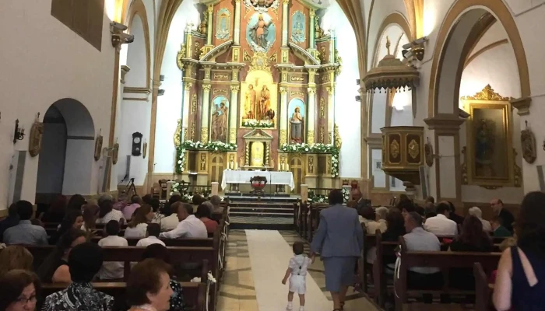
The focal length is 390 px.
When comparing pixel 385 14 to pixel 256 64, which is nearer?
pixel 385 14

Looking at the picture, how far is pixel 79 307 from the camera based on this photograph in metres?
2.17

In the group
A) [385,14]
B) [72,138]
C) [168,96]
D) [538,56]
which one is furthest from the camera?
[168,96]

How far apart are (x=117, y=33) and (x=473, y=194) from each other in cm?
1078

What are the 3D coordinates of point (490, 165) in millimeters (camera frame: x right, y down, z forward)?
(6431, 310, 11531)

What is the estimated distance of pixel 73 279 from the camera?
2285mm

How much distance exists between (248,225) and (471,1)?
27.4ft

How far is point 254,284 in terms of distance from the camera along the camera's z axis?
616 cm

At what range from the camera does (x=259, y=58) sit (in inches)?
778

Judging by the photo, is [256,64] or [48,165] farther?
[256,64]

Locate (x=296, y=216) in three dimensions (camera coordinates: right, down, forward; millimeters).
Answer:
(743, 1912, 12250)

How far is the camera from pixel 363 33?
16.7 m

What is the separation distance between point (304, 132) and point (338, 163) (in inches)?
91.0

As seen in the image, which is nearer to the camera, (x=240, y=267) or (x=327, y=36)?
(x=240, y=267)

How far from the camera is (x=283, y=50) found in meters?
19.8

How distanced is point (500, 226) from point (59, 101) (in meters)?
8.71

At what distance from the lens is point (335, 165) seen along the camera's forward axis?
18781mm

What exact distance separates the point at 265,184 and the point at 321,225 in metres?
11.8

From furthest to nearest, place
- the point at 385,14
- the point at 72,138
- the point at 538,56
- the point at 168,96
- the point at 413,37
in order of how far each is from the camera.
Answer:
the point at 168,96 → the point at 385,14 → the point at 413,37 → the point at 72,138 → the point at 538,56

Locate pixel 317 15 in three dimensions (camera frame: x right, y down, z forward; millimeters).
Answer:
(2344, -7317, 20500)

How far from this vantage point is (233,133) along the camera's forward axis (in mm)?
19266

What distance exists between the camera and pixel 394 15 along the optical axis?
506 inches

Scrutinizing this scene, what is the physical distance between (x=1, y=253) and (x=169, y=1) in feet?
54.1
